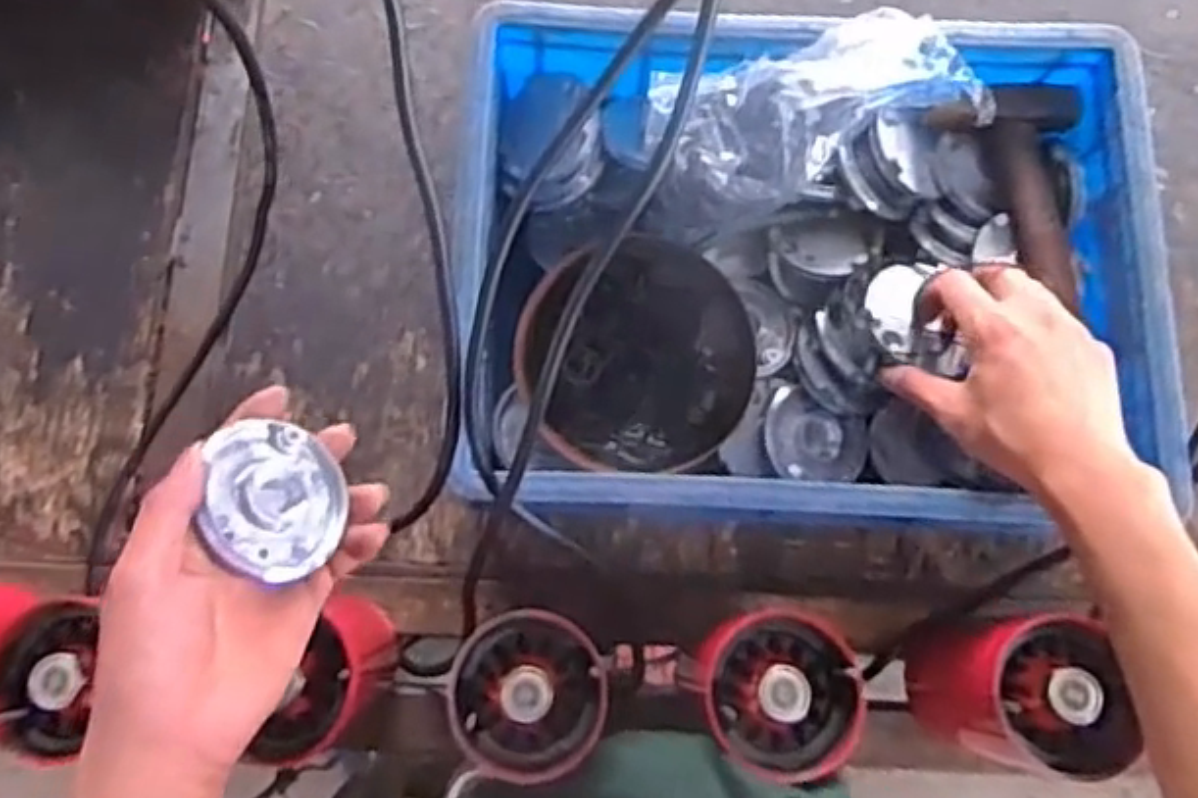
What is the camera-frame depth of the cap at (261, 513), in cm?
50.3
